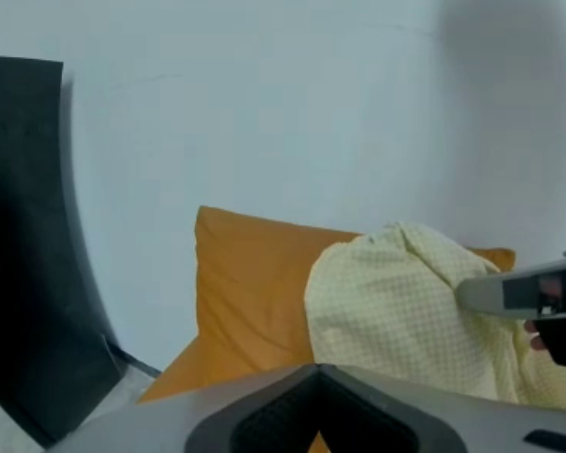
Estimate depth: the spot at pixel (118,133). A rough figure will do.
43 cm
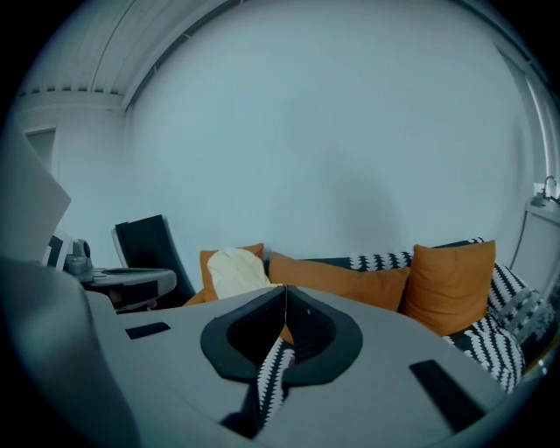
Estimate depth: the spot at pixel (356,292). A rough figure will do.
34 cm
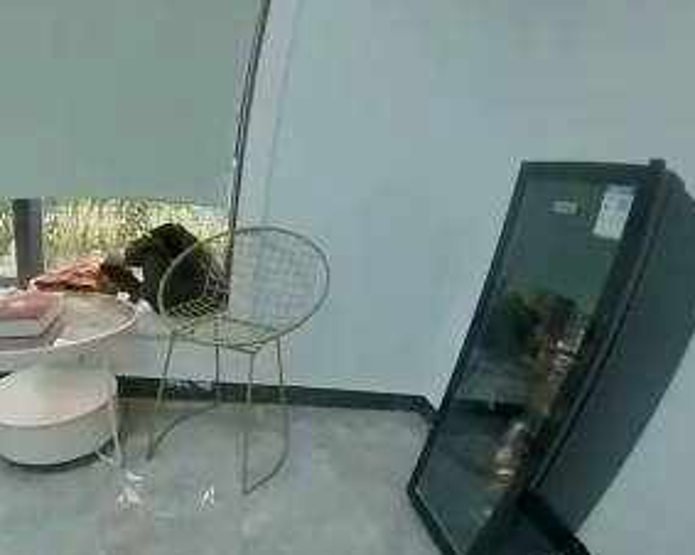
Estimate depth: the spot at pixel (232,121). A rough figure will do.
139 cm
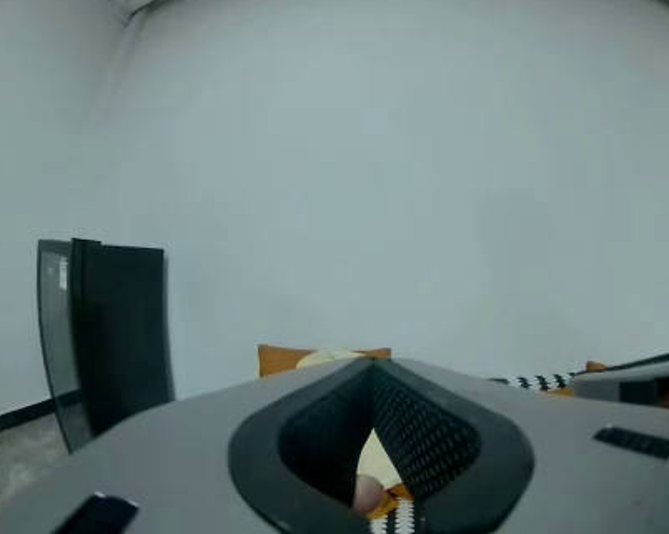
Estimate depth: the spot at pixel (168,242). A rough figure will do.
101 cm
